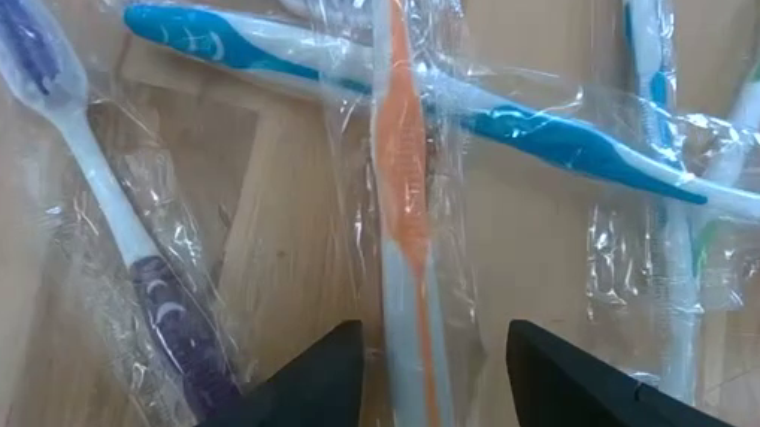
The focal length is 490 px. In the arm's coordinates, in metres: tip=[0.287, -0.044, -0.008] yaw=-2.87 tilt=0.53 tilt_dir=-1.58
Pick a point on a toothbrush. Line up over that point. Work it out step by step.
Toothbrush: pixel (35, 57)
Going straight down, the gripper lands at: (443, 333)
Error right in the image ≈ -0.087 m
Error up in the image ≈ 0.056 m
Image right, in the arm's axes = (cos(yaw), sin(yaw)) = (cos(-2.87), sin(-2.87)) = (-0.963, -0.268)
Image up, in the arm's axes = (-sin(yaw), cos(yaw)) = (0.268, -0.963)
Move = error right × image right + error up × image up = -0.087 × (-0.963, -0.268) + 0.056 × (0.268, -0.963) = (0.099, -0.031) m
Target = tip + move = (0.287, -0.044) + (0.099, -0.031) = (0.386, -0.075) m
Length of the move = √(0.099² + (-0.031)²) = 0.104 m
Already lined up (within 0.02 m)? 0.104 ≥ 0.02, so no
